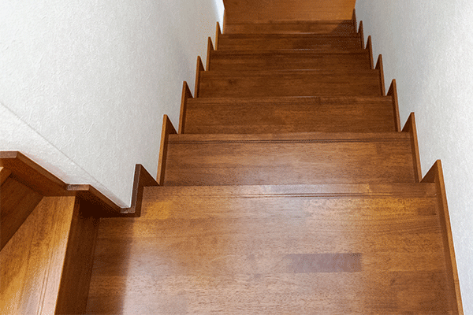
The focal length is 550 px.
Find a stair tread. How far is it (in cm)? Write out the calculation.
Location: (296, 190)
Edges: (143, 194), (436, 190)
Apparent size = √((436 − 143)² + (194 − 190)²) = 293 px
Real size ≈ 76.0 cm
Depth = focal length × real size ÷ apparent size = 550 × 76.0 ÷ 293 = 142.7 cm
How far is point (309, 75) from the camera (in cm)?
202.6
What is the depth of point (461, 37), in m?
1.261
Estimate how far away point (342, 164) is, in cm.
159.5
